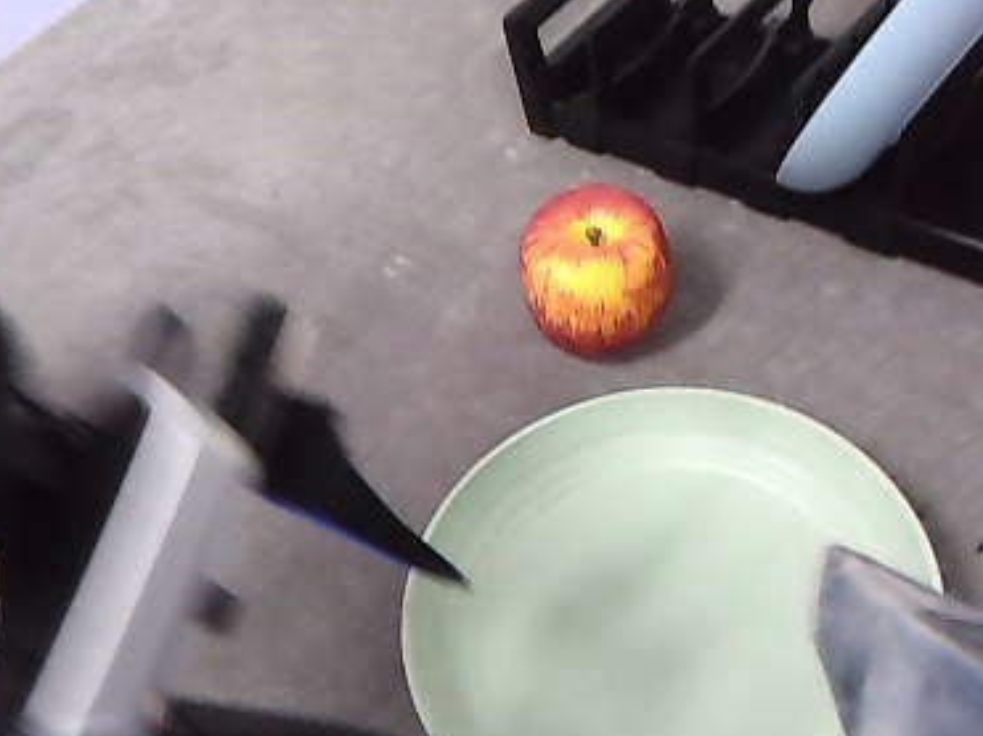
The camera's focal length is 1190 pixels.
In image terms, the vertical direction the apple must move to reach the green plate at (621, 684) is down.
The correct sideways move for the gripper to avoid the green plate at (621, 684) is to the left.
Direction to move the gripper sideways, away from the apple: left.
